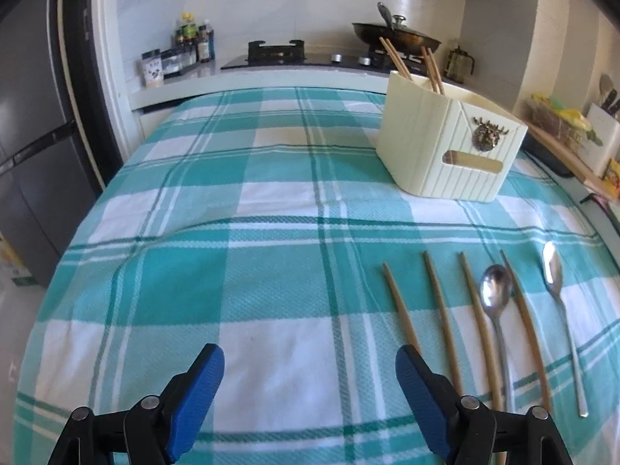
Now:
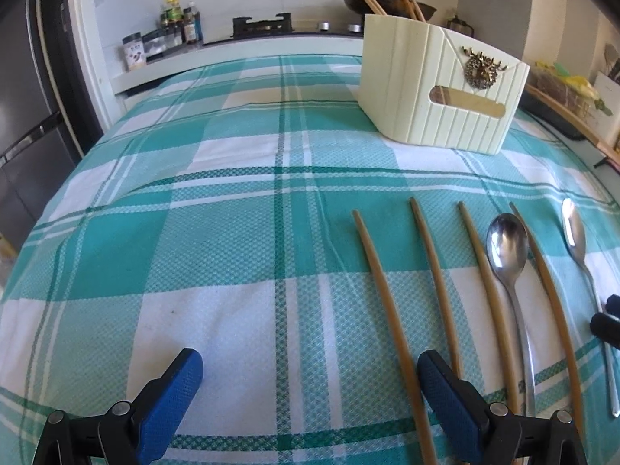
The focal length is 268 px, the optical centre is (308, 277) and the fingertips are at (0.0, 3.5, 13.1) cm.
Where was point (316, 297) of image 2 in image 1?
[362, 329]
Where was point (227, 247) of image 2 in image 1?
[290, 287]
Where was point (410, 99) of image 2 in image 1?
[426, 161]
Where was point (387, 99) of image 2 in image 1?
[406, 159]
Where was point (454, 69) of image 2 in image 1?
[464, 136]
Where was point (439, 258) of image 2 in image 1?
[444, 298]
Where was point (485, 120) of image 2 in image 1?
[484, 175]
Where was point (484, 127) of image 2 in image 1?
[483, 181]
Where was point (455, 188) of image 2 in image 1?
[457, 239]
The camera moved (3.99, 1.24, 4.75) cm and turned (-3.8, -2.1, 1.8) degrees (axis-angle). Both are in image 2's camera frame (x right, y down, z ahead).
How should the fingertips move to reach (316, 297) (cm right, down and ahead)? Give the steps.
Match in image 1: (362, 329)
Lens distortion: small
With the camera's turn undone = (362, 329) rotated by (3.8, 2.1, -1.8) degrees = (373, 309)
Disparity in x = 373 - 316 = 57 px
Pixels from centre = 373 - 308 = 65 px
Depth = (focal length · move right - pixels from centre · move ahead) / disparity = (268 · 3.99 - 65 · 4.75) / 57 = (1069.32 - 308.75) / 57 = 760.57 / 57 = 13.3 cm
Right of the camera = (x - centre x) · depth / focal length = (316 - 308) · 13.3 / 268 = 0.4 cm
Down from the camera = (y - centre y) · depth / focal length = (297 - 277) · 13.3 / 268 = 1.0 cm
Offset = (right, down, depth) - fingertips = (0.4, 1.0, 13.3) - (0.0, 3.5, 13.1) = (0.4, -2.5, 0.2) cm
Is that point where the fingertips would close? no
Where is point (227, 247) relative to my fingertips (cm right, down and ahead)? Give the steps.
Match in image 1: (290, 287)
Lens distortion: small
With the camera's turn undone = (290, 287) rotated by (3.8, 2.1, -1.8) degrees = (300, 270)
Disparity in x = 300 - 227 = 73 px
Pixels from centre = 300 - 308 = -8 px
Depth = (focal length · move right - pixels from centre · move ahead) / disparity = (268 · 3.99 - (-8) · 4.75) / 73 = (1069.32 - (-38)) / 73 = 1107.32 / 73 = 15.2 cm
Right of the camera = (x - centre x) · depth / focal length = (227 - 308) · 15.2 / 268 = -4.6 cm
Down from the camera = (y - centre y) · depth / focal length = (247 - 277) · 15.2 / 268 = -1.7 cm
Offset = (right, down, depth) - fingertips = (-4.6, -1.7, 15.2) - (0.0, 3.5, 13.1) = (-4.6, -5.2, 2.1) cm
Is that point where the fingertips would close? no
